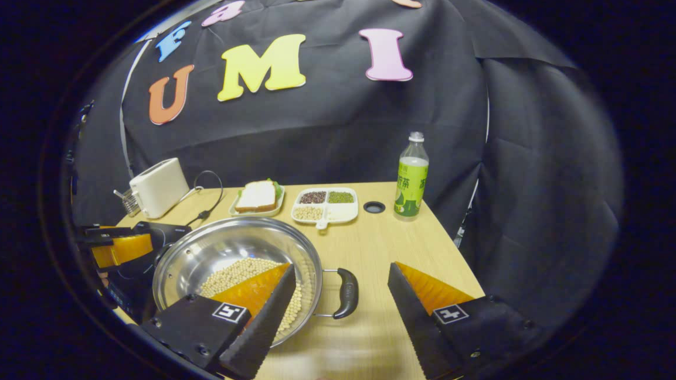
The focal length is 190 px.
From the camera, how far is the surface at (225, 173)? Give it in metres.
I'd say 0.708 metres.

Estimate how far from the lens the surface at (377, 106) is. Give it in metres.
Approximately 0.610 metres.

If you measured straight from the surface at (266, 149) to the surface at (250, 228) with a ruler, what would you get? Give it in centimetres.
Straight line: 46.0 centimetres.

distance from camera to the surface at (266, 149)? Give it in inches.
Looks like 26.7 inches.

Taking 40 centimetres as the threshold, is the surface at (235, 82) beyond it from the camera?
yep

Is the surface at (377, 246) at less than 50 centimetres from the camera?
yep

